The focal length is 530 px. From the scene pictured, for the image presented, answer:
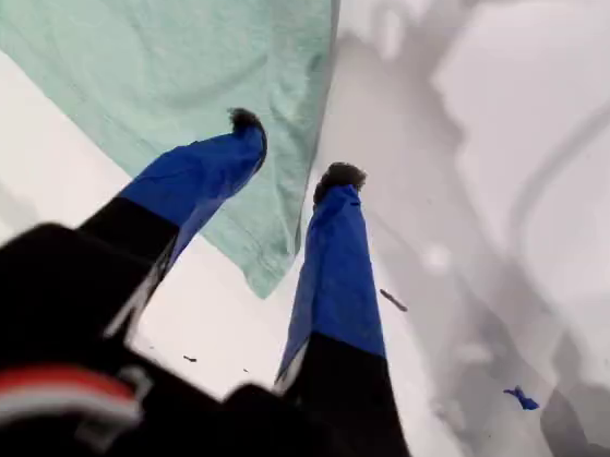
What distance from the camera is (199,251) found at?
31.8cm

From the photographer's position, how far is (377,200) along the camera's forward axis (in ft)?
0.79

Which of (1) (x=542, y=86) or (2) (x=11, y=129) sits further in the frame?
(2) (x=11, y=129)

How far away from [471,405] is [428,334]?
0.04 metres

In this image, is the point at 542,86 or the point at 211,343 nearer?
the point at 542,86

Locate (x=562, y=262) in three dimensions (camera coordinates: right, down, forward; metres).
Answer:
(0.102, 0.013, 0.211)

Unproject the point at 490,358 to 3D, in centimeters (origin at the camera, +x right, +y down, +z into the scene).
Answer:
(8.3, 5.8, 24.0)

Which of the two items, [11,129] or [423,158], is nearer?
[423,158]

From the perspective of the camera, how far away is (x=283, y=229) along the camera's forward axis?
0.894ft

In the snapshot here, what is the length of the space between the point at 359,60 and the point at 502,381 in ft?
0.51

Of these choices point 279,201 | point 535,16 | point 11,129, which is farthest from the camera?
point 11,129

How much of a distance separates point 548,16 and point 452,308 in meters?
0.12

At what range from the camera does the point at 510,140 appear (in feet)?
0.67

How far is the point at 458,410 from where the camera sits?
0.26 metres

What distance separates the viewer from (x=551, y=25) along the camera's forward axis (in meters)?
0.18

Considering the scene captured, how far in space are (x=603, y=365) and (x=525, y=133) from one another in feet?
0.33

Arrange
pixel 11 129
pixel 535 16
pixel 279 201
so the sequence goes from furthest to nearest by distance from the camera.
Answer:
pixel 11 129 > pixel 279 201 > pixel 535 16

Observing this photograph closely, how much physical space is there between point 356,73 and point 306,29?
27mm

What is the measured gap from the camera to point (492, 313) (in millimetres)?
232

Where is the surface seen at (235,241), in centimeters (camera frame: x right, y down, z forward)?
(-3.8, 0.7, 29.5)

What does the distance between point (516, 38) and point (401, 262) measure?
10.5cm

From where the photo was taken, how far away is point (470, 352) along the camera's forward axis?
0.801 feet

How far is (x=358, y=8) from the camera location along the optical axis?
21.2 centimetres
